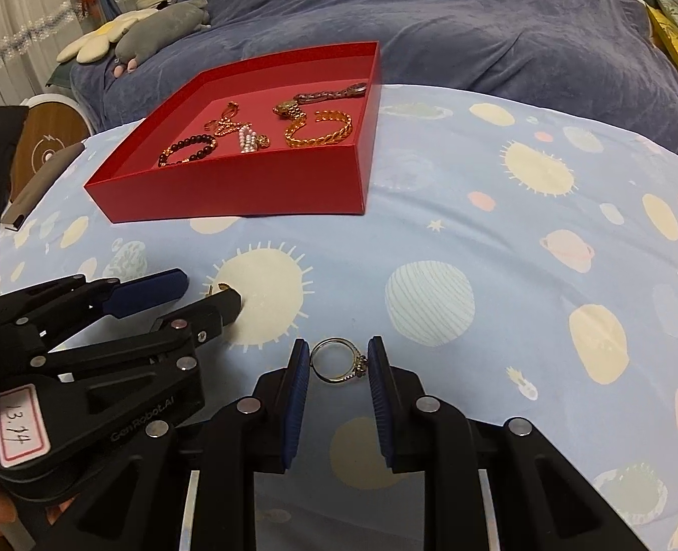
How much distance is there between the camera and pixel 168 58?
0.709 meters

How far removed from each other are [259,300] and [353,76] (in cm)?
29.7

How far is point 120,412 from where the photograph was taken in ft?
0.201

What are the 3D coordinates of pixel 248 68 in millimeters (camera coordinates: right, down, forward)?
(-115, -262, 315)

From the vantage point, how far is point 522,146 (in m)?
0.216

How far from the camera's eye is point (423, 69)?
580 millimetres

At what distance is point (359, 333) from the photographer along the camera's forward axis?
0.480 ft

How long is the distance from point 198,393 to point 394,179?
178 mm

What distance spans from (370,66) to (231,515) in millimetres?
389

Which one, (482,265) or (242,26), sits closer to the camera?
(482,265)

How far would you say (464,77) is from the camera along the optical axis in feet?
1.849

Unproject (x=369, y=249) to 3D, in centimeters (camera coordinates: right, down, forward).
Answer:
(1.7, -1.5, 17.3)

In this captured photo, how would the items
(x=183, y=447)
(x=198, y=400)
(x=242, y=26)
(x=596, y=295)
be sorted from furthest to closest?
(x=242, y=26) → (x=596, y=295) → (x=198, y=400) → (x=183, y=447)

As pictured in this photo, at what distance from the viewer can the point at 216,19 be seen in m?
0.907

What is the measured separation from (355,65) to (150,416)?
1.226ft

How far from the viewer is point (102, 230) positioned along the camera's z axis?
0.230m

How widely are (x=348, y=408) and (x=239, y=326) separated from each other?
72mm

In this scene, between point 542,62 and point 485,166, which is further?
point 542,62

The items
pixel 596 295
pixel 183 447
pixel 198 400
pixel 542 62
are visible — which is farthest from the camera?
pixel 542 62

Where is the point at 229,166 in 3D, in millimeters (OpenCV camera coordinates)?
(-65, -64, 165)

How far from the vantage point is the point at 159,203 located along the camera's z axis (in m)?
0.201

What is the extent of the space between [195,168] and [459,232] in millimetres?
165

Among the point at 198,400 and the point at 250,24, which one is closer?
the point at 198,400
